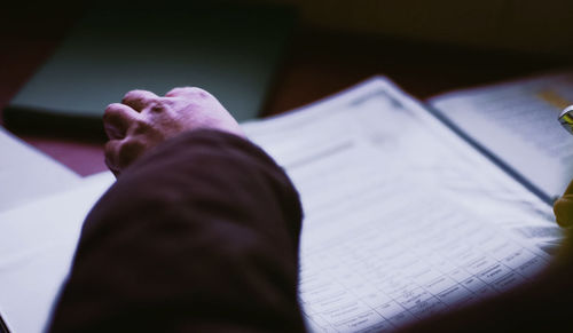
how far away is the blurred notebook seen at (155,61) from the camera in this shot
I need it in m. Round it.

0.81 m

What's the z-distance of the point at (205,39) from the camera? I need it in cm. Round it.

85 cm

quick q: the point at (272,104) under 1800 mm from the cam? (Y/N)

Y

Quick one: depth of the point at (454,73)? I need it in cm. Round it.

87 cm

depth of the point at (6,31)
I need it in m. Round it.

0.87 m

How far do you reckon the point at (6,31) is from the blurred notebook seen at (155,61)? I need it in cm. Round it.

18 cm

